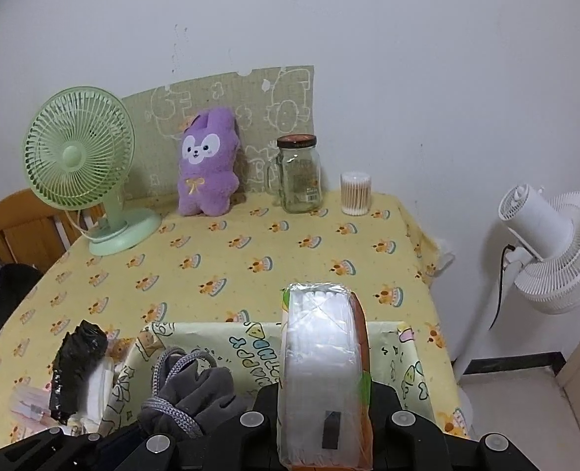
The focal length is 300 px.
What's nearer the camera in this picture, the plastic-wrapped tissue pack at [320, 380] or the pouch at [199, 395]?
The plastic-wrapped tissue pack.
Looking at this photo, what's the depth of the white floor fan at [560, 252]? A rough figure will do.
Approx. 42 centimetres.
depth from camera for pixel [85, 328]
A rough figure will do.
Approx. 24 centimetres.
Out of pixel [550, 253] and pixel [245, 187], which is closer in?
Pixel [550, 253].
I'd like the distance from the camera to pixel [357, 378]. A rough figure will do.
Approx. 7 centimetres.
